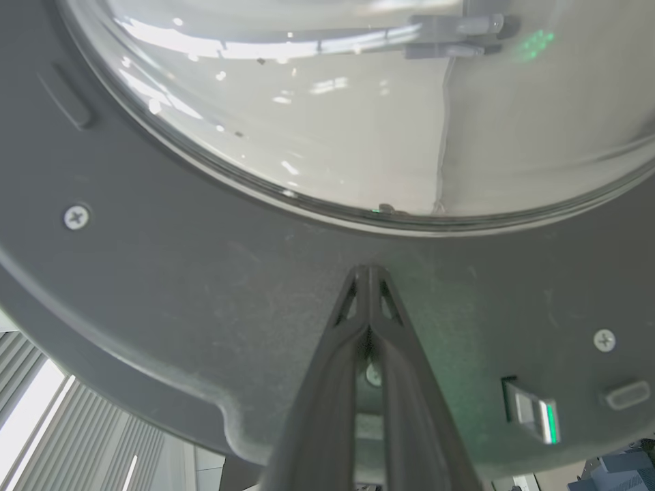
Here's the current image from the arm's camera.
Operator: Could you estimate how far the washing machine door at pixel [179, 273] is from the camera? I need it in mm. Roughly is fine.
Robot: Roughly 127 millimeters.
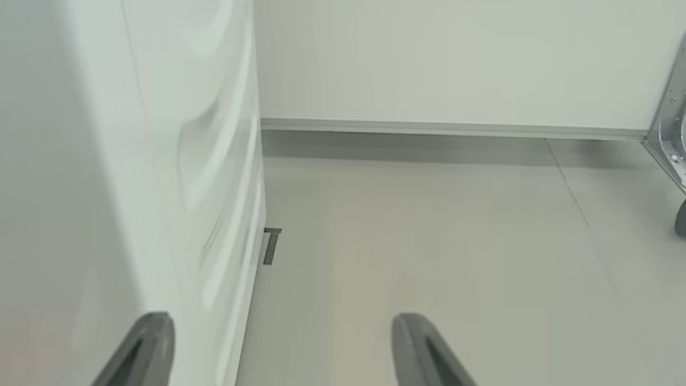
Operator: Could you estimate how far the washing machine at pixel [44, 154] is from the camera? I need it in mm. Roughly is fine.
Robot: Roughly 235 millimeters.
